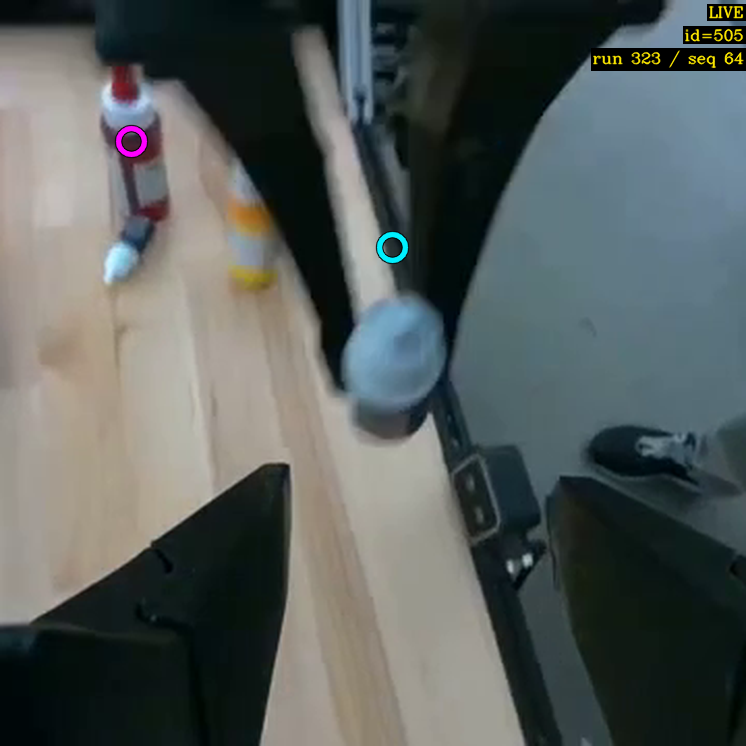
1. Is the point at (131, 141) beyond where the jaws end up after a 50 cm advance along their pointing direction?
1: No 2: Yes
1
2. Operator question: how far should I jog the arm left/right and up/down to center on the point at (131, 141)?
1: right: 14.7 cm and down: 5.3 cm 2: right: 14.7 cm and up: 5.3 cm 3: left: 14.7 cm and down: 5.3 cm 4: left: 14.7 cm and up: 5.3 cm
4
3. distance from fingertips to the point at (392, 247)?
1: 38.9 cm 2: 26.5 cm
1
